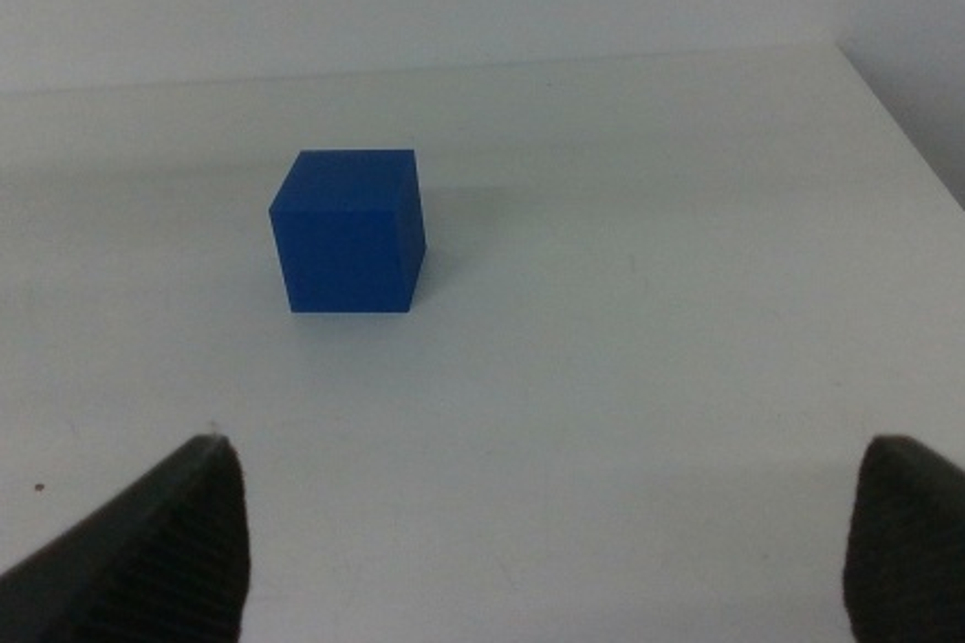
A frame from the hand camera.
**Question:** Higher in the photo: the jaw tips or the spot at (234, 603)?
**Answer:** the jaw tips

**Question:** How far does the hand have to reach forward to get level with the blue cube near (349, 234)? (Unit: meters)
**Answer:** ~0.266 meters

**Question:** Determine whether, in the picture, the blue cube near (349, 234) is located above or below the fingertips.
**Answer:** above

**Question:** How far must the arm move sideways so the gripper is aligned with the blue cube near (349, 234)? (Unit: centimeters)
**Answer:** 6.3 centimeters left

